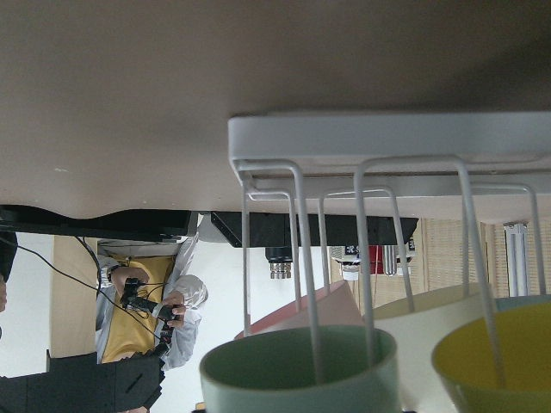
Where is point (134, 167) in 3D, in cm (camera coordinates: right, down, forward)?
(-7.7, -2.3, 21.8)

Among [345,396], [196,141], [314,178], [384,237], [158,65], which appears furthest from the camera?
[384,237]

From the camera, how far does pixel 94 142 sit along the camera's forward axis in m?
0.17

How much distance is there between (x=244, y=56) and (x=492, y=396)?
0.12 m

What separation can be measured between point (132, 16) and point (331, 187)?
0.20 m

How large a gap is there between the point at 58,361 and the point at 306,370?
0.94m

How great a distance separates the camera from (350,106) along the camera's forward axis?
0.424ft

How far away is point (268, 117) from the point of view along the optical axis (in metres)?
0.13

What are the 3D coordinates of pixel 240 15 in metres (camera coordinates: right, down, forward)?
(-0.007, -0.038, 0.077)

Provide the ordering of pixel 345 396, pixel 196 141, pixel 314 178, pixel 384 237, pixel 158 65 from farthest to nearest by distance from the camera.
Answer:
pixel 384 237 > pixel 314 178 > pixel 196 141 > pixel 345 396 > pixel 158 65

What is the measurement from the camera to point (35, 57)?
92 mm

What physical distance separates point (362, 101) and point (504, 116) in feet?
0.17

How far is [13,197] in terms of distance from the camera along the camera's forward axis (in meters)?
0.33

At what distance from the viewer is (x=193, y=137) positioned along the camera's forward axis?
0.16m

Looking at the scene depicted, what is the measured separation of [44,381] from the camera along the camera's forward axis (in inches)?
35.20

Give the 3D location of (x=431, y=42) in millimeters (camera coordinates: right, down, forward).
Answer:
(35, -37, 90)

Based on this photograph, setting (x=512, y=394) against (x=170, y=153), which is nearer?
(x=512, y=394)

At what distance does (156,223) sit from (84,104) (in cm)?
39.4

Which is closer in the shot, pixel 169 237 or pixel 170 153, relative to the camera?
pixel 170 153

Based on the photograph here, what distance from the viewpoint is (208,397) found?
13.8 cm

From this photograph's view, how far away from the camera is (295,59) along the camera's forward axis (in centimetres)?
9.6

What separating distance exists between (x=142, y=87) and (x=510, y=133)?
0.12m

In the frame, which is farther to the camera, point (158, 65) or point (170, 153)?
point (170, 153)
